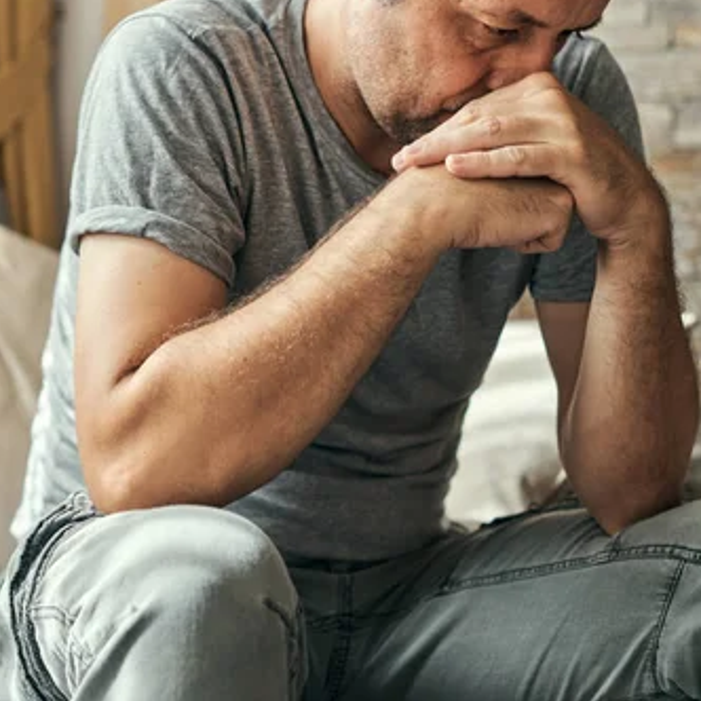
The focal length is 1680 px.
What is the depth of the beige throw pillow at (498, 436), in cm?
193.7
